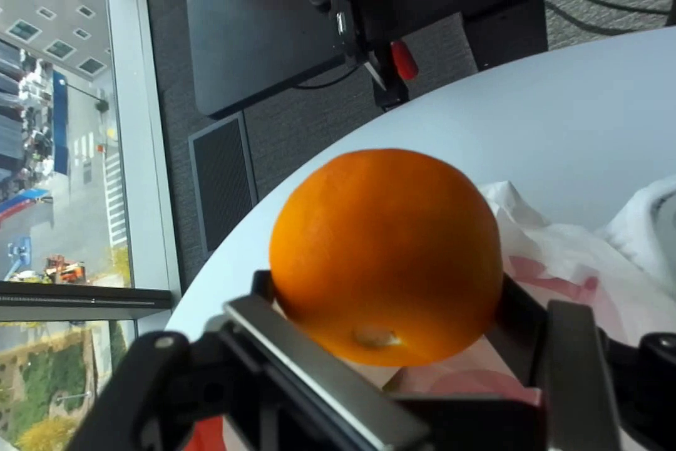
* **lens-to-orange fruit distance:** 122 millimeters
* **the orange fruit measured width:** 67 millimeters
